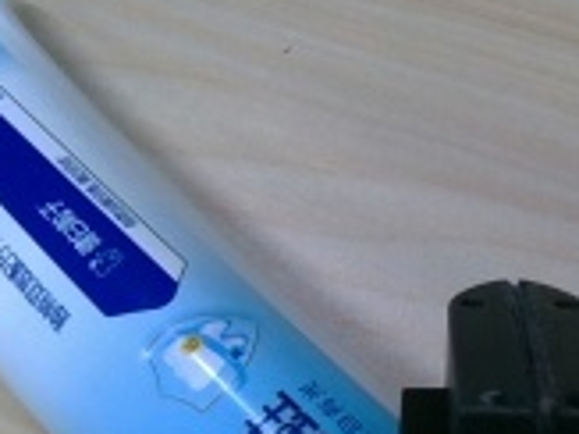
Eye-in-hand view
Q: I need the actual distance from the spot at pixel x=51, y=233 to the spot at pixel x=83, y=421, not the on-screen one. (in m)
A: 0.033 m
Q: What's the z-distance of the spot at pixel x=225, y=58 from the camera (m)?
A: 0.186 m
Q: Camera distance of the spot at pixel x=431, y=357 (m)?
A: 0.137 m
